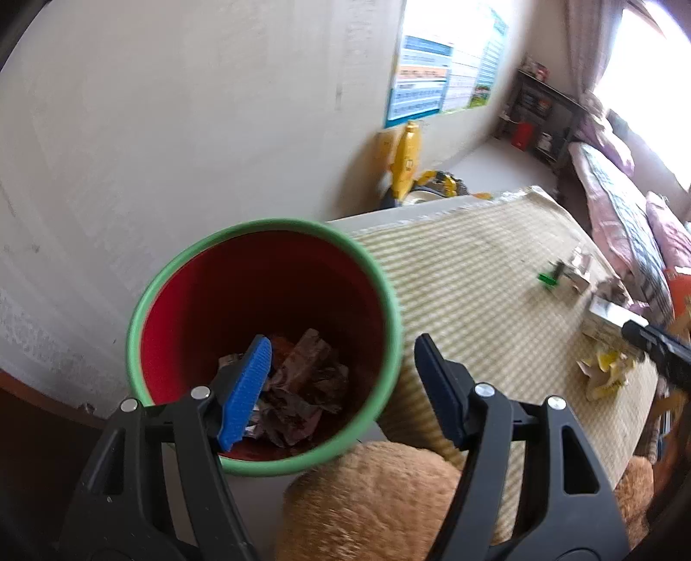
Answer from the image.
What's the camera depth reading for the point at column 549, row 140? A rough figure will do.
Depth: 1633mm.
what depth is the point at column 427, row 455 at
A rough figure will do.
Approximately 159mm.
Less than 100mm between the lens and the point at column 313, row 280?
No
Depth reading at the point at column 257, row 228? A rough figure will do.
That's 271mm.
